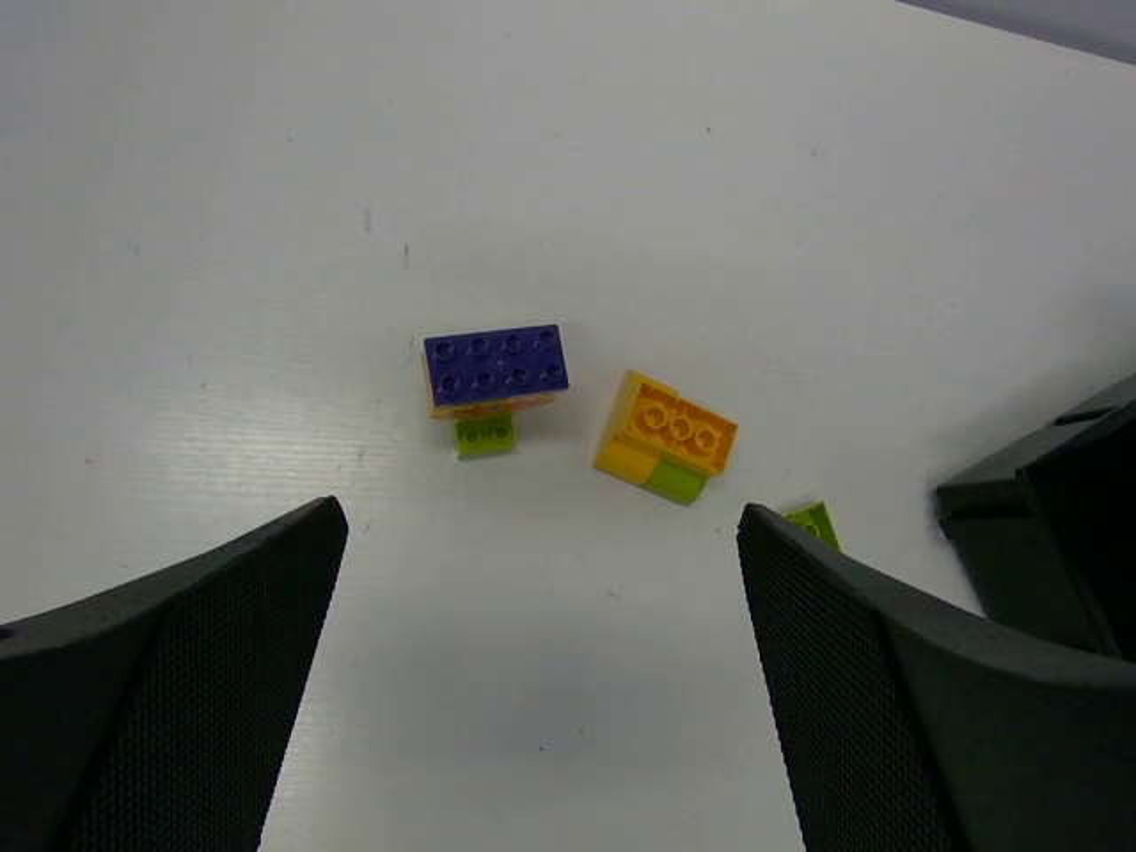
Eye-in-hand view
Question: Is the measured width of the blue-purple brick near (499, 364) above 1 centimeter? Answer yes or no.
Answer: Yes.

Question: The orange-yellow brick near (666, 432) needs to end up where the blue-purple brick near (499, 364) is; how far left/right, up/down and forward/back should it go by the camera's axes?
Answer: 8.6 centimeters to the left, then 3.1 centimeters up, then 6.8 centimeters back.

